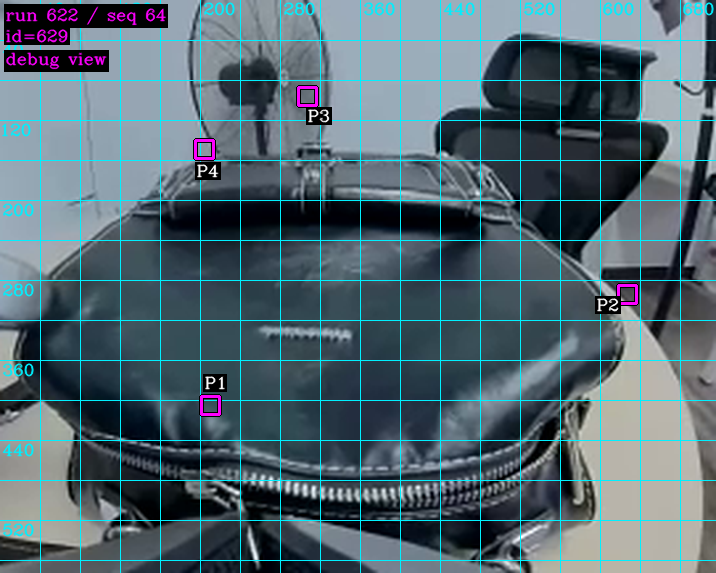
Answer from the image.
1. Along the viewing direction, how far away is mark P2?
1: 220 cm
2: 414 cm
1
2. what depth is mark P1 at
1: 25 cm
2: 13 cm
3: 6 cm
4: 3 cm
2
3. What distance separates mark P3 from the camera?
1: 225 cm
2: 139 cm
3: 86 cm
2
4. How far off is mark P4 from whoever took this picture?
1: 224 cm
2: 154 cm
2
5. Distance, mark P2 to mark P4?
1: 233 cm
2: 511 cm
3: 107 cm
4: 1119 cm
1
